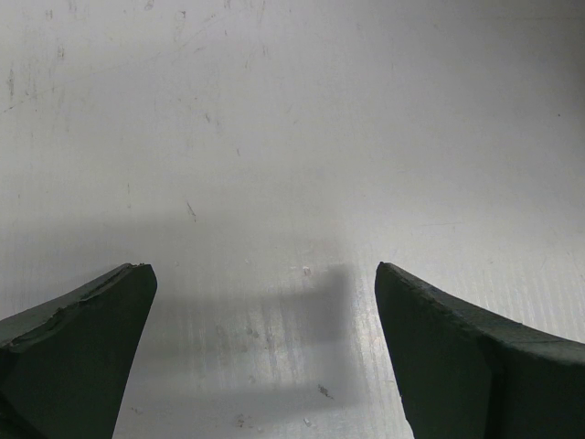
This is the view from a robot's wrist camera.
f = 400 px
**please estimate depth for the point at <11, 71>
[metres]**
~0.161 m.

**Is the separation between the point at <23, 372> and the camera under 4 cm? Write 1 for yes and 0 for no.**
0

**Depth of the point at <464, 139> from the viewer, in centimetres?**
~18.7 cm.

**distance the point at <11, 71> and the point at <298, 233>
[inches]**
~5.6 in.

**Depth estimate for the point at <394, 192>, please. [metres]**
~0.173 m.

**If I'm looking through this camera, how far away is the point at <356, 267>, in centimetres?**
~16.1 cm.

